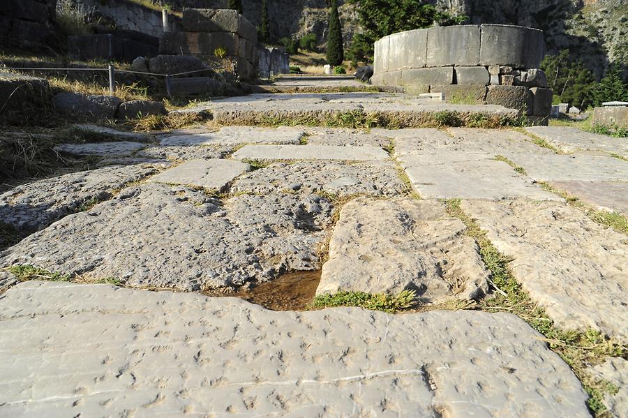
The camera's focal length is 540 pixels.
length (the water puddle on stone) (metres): 0.46
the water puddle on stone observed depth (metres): 2.28
